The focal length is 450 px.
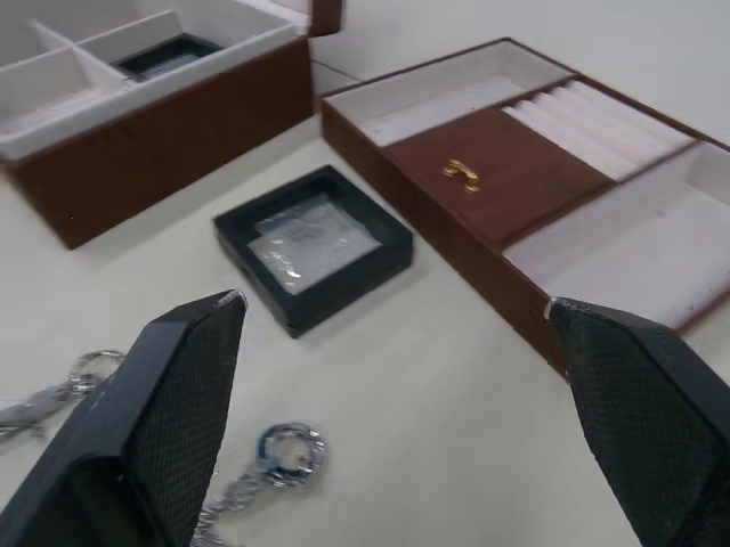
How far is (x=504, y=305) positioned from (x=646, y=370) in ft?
0.376

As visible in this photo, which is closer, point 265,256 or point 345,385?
point 345,385

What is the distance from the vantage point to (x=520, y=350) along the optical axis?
0.178 metres

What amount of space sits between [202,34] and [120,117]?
6.06 inches

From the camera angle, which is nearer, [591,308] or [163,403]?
[163,403]

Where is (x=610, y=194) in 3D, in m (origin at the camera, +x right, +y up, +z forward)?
(0.112, 0.036, 0.199)

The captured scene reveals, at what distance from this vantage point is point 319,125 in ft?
0.932

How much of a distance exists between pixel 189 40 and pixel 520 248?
0.283 metres

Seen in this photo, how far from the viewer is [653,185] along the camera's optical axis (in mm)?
216

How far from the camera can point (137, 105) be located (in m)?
0.208

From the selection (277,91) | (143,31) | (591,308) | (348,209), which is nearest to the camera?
(591,308)

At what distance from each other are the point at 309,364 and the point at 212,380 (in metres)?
0.096

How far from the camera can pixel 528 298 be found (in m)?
0.168

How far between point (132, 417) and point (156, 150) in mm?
199

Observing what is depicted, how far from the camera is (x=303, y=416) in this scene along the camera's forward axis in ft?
0.526

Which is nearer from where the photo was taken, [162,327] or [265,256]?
[162,327]

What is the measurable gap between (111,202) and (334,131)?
123 mm

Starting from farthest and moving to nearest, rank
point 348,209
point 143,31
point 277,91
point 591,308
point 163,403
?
1. point 143,31
2. point 277,91
3. point 348,209
4. point 591,308
5. point 163,403

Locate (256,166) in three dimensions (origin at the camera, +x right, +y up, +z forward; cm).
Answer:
(-6.2, 6.2, 25.9)

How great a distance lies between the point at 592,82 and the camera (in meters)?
0.264

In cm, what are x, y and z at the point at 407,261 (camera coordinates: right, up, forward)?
(2.0, 0.5, 20.0)

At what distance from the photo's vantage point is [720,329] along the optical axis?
0.183 m

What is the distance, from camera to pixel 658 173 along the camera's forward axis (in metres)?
0.213
